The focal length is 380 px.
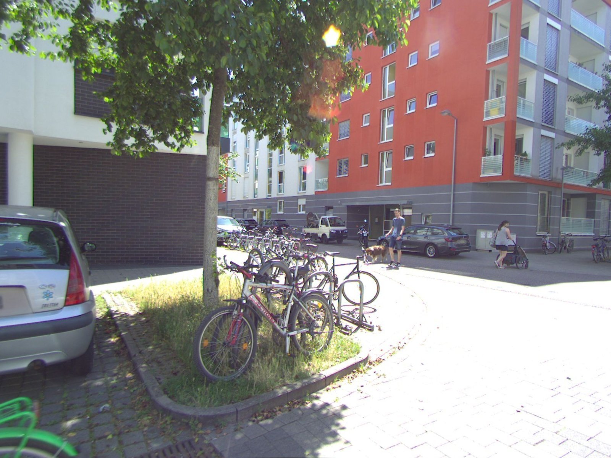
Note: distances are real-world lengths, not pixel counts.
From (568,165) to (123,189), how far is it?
2437cm

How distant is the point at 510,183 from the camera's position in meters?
20.3

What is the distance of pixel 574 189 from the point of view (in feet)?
83.4

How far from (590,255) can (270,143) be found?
656 inches

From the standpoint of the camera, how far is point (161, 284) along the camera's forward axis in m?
6.50

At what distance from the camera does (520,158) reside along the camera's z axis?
20.5 m

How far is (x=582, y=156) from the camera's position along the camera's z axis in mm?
25286

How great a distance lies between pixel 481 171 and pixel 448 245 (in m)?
5.80

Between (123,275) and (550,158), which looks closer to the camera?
(123,275)

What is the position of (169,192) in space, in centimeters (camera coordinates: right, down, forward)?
(-378, -97, 1029)

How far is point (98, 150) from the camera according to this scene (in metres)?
9.81

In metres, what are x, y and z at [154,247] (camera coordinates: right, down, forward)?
(-4.20, 0.49, 10.27)

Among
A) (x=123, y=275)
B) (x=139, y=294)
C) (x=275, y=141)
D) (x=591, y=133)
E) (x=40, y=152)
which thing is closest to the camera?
(x=139, y=294)

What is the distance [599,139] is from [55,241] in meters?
20.4

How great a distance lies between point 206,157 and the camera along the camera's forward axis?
5.11 m

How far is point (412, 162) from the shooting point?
938 inches

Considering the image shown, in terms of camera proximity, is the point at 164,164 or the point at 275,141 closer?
the point at 275,141

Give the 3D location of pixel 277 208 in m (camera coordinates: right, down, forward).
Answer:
(-2.94, -2.03, 38.49)

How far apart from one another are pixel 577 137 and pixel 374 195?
465 inches

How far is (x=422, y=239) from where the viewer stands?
1749 centimetres

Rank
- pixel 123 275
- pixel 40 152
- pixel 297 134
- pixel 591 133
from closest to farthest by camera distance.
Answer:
pixel 297 134
pixel 123 275
pixel 40 152
pixel 591 133

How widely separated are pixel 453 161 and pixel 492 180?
7.53 feet

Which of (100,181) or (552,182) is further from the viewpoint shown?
(552,182)
